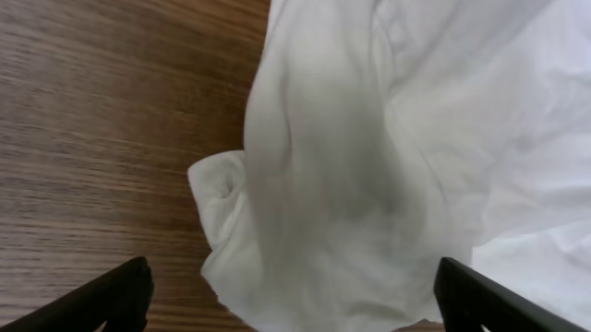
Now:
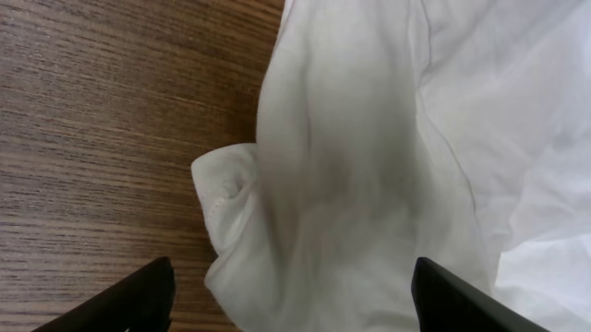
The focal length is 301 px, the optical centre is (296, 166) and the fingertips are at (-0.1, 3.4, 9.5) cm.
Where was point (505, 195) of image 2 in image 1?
[474, 192]
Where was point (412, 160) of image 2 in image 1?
[386, 165]
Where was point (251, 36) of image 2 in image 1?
[239, 58]
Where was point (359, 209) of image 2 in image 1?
[337, 207]
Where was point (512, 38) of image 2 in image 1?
[469, 53]
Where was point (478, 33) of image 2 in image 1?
[438, 51]
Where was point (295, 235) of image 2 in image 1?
[283, 233]
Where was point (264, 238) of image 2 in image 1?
[252, 234]
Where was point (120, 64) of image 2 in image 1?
[124, 83]
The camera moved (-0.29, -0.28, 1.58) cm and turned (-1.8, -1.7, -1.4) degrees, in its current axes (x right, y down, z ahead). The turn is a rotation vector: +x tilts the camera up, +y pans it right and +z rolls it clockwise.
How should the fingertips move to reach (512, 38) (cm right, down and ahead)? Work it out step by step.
Same point in image 1: (469, 53)
Lens distortion: small
Corrected for the turn = (469, 53) rotated by (1.8, 1.7, 1.4) degrees = (486, 44)
Disparity in x = 486 − 512 = -26 px
Pixels from centre = 486 − 296 = 190 px
Depth = (focal length × move right − pixels from centre × move ahead) / disparity = (301 × (-0.29) − 190 × 1.58) / (-26) = (-87.29 − 300.2) / (-26) = -387.49 / (-26) = 14.9 cm
Right of the camera ≈ 10.9 cm
Down from the camera ≈ -6.5 cm
Offset = (right, down, depth) − fingertips = (10.9, -6.5, 14.9) − (-0.1, 3.4, 9.5) = (11.0, -9.9, 5.4) cm
If I closed now, would that point be between the fingertips? no
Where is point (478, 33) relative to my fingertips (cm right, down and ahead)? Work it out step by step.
Same point in image 1: (438, 51)
Lens distortion: small
Corrected for the turn = (438, 51) rotated by (1.8, 1.7, 1.4) degrees = (454, 42)
Disparity in x = 454 − 478 = -24 px
Pixels from centre = 454 − 296 = 158 px
Depth = (focal length × move right − pixels from centre × move ahead) / disparity = (301 × (-0.29) − 158 × 1.58) / (-24) = (-87.29 − 249.64) / (-24) = -336.93 / (-24) = 14.0 cm
Right of the camera ≈ 8.6 cm
Down from the camera ≈ -6.3 cm
Offset = (right, down, depth) − fingertips = (8.6, -6.3, 14.0) − (-0.1, 3.4, 9.5) = (8.7, -9.7, 4.5) cm
If I closed now, would that point be between the fingertips? no
